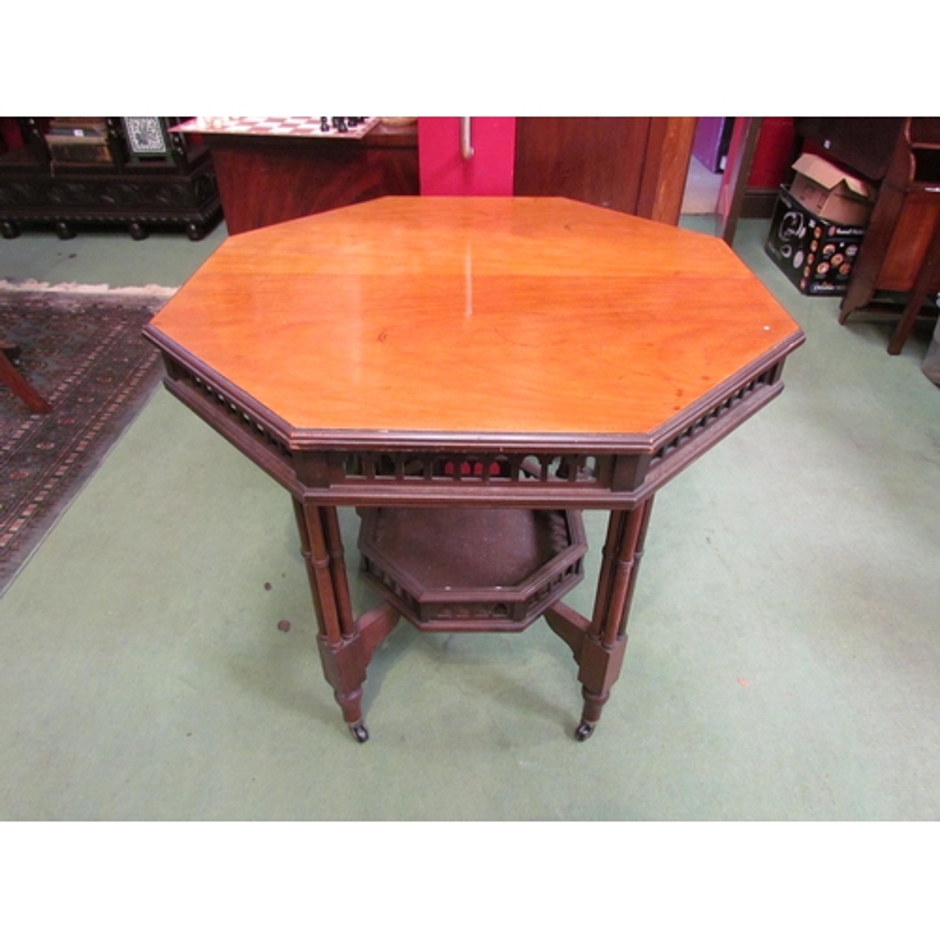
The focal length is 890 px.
[request] is the turned table leg seen at (339, 615) nearer to camera compared to pixel (190, 647)
True or false?
[reply] True
[request] Does the cardboard box seen at (813, 247) lie beyond 2 m of the camera? True or false?
[reply] True
[request] The dark wood cabinet seen at (309, 173) — depth, in m?
[reply] 2.29 m
